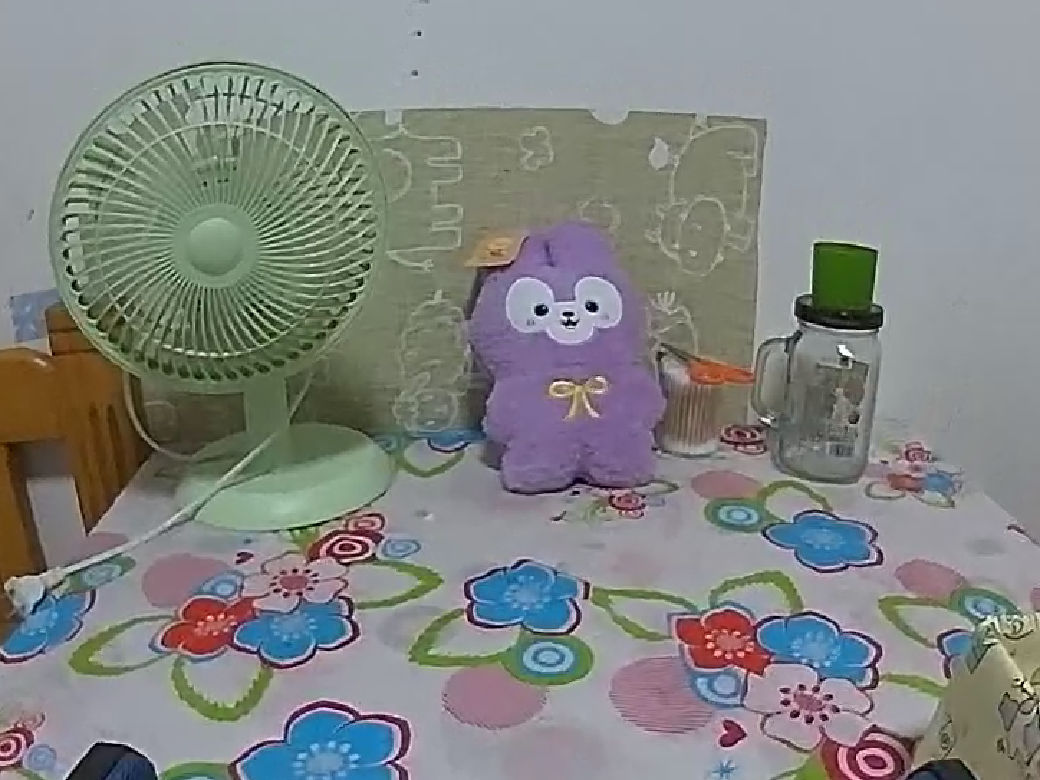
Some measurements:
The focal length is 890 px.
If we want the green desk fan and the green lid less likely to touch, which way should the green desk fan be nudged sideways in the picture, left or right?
left
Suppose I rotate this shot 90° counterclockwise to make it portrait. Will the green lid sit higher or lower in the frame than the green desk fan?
higher
